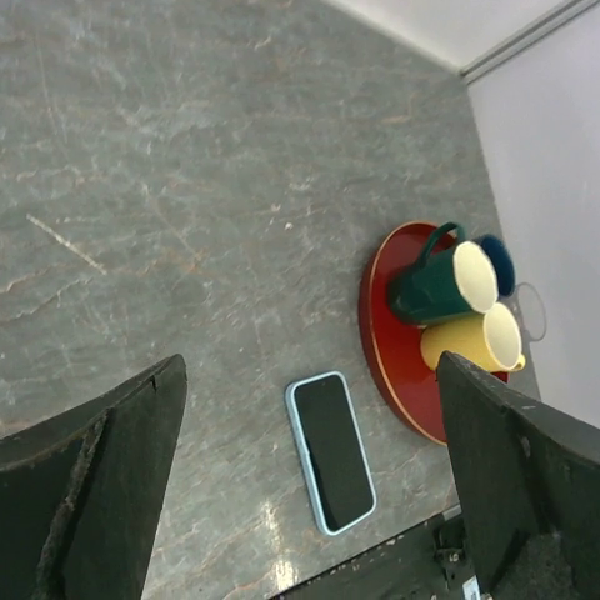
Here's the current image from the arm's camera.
The along-axis distance from the fingertips to the phone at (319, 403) works out to 15.7cm.
The horizontal offset in the image from the tool tip to the dark green mug is 14.4cm right.
The left/right gap between the gripper fingers and the phone measures 0.4cm right.
Measured along the approach axis, the fingertips are short of the dark green mug by 27.1cm.
